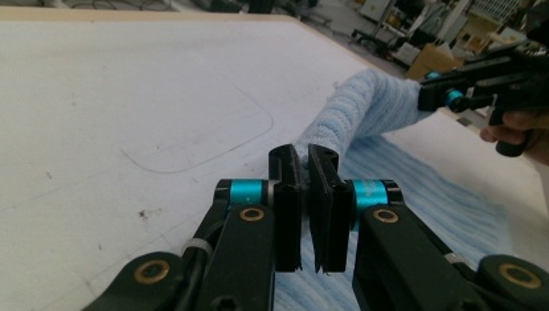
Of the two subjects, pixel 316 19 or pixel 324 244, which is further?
pixel 316 19

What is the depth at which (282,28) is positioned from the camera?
533mm

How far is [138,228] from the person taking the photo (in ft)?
0.515

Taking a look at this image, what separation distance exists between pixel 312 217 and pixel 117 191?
0.429 feet

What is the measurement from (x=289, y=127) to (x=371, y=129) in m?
0.078

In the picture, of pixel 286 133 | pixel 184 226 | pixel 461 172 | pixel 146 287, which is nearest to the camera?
pixel 146 287

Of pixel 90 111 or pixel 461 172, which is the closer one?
pixel 90 111

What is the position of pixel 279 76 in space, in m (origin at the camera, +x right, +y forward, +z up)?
(0.007, 0.370, 0.102)

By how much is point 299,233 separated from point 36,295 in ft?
0.397

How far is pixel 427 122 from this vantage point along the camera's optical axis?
0.431 m

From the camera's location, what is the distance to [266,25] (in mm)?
509

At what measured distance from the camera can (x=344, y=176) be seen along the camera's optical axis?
256 mm

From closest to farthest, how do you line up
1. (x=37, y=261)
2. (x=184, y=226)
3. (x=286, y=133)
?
(x=37, y=261)
(x=184, y=226)
(x=286, y=133)

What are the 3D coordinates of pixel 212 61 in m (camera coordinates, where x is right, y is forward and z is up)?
(-0.073, 0.336, 0.110)

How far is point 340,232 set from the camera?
80 millimetres

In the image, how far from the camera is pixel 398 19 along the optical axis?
3818mm

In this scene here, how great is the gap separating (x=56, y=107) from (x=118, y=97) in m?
0.044

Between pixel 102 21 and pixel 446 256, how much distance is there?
38.4 centimetres

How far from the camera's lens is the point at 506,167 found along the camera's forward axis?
40.6 centimetres

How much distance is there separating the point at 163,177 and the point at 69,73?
0.439 ft

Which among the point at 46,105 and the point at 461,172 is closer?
the point at 46,105

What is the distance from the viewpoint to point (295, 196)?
0.078 meters

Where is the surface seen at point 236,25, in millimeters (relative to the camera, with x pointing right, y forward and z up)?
(-61, 455, 206)
